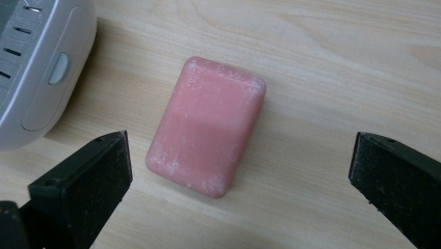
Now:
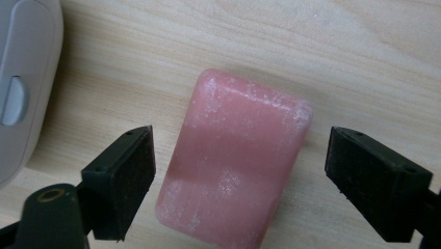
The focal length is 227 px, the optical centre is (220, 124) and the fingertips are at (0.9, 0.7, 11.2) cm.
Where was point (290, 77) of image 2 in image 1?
[256, 70]
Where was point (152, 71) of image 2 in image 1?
[154, 66]
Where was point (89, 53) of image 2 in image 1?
[111, 53]
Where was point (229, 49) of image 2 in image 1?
[212, 51]
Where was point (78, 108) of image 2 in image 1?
[96, 92]
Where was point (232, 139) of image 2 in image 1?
[205, 101]
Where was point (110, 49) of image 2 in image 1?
[126, 50]
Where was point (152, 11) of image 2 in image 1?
[159, 25]
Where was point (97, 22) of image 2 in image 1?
[119, 32]
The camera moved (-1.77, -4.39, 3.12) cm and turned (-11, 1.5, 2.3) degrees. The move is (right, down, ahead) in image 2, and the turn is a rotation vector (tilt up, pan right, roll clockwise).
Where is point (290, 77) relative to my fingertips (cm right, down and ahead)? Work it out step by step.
Same point in image 1: (256, 70)
Lens distortion: small
Without the rotation = (256, 70) rotated by (11, -1.5, -2.3) degrees = (249, 20)
Disparity in y = 20 - 77 = -57 px
Pixels from centre = 20 - 124 = -104 px
Depth = (focal length · move down - pixels from centre · move ahead) / disparity = (227 · (-4.39) - (-104) · 3.12) / (-57) = (-996.53 - (-324.48)) / (-57) = -672.05 / (-57) = 11.8 cm
Right of the camera = (x - centre x) · depth / focal length = (290 - 220) · 11.8 / 227 = 3.6 cm
Down from the camera = (y - centre y) · depth / focal length = (77 - 124) · 11.8 / 227 = -2.4 cm
From the fingertips = (right, down, depth) - fingertips = (3.6, -2.4, 11.8) - (0.9, 0.7, 11.2) = (2.7, -3.1, 0.6) cm
Would the fingertips close on that exact spot? no
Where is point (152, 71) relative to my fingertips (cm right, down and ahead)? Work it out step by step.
Same point in image 1: (154, 66)
Lens distortion: small
Without the rotation = (154, 66) rotated by (11, -1.5, -2.3) degrees = (139, 19)
Disparity in y = 19 - 71 = -52 px
Pixels from centre = 19 - 124 = -105 px
Depth = (focal length · move down - pixels from centre · move ahead) / disparity = (227 · (-4.39) - (-105) · 3.12) / (-52) = (-996.53 - (-327.6)) / (-52) = -668.93 / (-52) = 12.9 cm
Right of the camera = (x - centre x) · depth / focal length = (152 - 220) · 12.9 / 227 = -3.9 cm
Down from the camera = (y - centre y) · depth / focal length = (71 - 124) · 12.9 / 227 = -3.0 cm
From the fingertips = (right, down, depth) - fingertips = (-3.9, -3.0, 12.9) - (0.9, 0.7, 11.2) = (-4.8, -3.7, 1.7) cm
Would the fingertips close on that exact spot? no
